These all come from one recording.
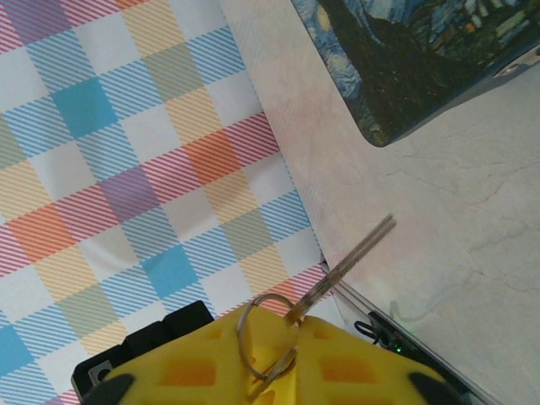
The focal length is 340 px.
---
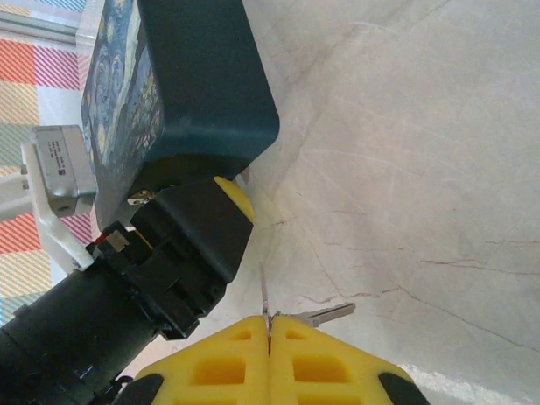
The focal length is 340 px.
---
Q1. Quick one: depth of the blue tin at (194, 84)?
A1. 7.0in

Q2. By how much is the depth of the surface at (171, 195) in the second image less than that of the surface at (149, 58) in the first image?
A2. 18.0in

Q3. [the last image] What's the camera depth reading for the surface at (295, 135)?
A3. 7.8in

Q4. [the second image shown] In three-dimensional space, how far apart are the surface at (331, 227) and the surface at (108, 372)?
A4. 5.1in

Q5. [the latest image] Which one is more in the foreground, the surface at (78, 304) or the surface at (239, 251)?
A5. the surface at (78, 304)

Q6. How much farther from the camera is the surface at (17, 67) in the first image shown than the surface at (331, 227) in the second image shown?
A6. 15.9in

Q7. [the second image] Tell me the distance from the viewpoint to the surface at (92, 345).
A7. 6.0in

